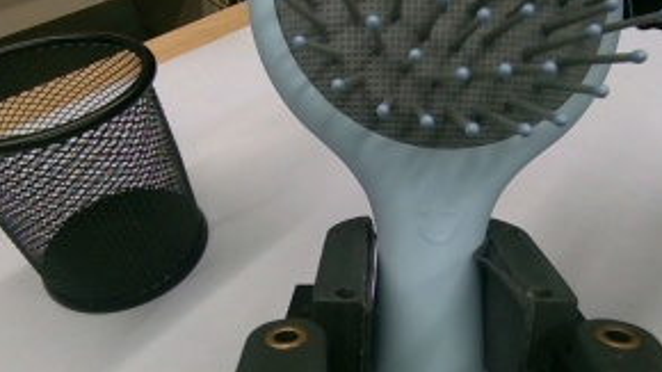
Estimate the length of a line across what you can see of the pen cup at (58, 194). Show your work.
Actual size ~ 12.3 cm
Edges: (12, 47), (96, 312)
Size in the image = sqrt((96 - 12)**2 + (312 - 47)**2) = 278 px
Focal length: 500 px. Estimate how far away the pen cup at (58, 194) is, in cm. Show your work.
Depth = focal length * actual size / size in the image = 500 * 12.3 / 278 = 22.1 cm
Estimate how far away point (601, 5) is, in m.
0.08
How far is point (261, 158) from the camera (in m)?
0.31
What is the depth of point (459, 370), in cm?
8.4
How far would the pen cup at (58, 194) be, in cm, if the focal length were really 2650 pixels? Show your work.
Depth = focal length * actual size / size in the image = 2650 * 12.3 / 278 = 117.2 cm
